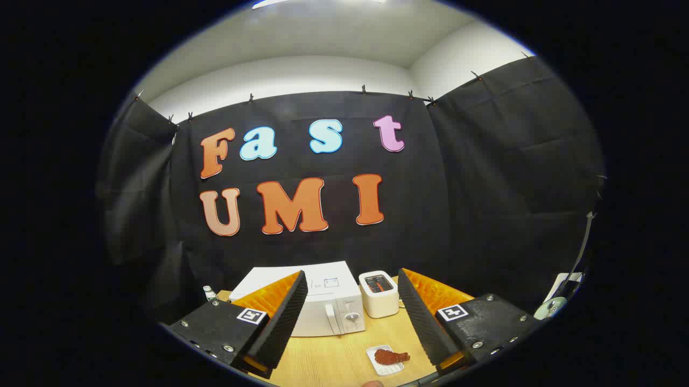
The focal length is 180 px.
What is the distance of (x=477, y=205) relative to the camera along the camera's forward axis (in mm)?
786

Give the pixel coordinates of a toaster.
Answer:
(378, 293)

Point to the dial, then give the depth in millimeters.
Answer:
(352,317), 386 millimeters

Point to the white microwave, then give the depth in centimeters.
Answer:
[323,303], 37.5 centimeters

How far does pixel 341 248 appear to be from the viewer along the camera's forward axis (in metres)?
0.87

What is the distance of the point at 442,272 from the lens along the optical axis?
0.95m

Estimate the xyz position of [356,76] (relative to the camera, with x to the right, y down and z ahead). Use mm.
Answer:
(52, -1201, 1118)

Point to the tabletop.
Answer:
(328, 360)

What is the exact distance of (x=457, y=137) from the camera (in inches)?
34.51

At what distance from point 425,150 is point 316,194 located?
28.75 inches

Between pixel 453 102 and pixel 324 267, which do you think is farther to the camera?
pixel 453 102

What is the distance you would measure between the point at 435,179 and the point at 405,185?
0.22m

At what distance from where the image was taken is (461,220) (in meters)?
0.89

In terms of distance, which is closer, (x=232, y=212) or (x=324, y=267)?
(x=324, y=267)

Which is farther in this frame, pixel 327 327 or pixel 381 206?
pixel 381 206

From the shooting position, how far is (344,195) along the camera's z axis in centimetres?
88.9

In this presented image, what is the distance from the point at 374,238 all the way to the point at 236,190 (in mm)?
794

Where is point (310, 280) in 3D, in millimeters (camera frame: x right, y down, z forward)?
(-122, 287, 492)

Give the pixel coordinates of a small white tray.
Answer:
[388, 370]

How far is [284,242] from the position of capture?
0.83 m

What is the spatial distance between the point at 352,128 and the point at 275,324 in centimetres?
101.7

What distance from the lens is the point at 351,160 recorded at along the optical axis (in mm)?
905
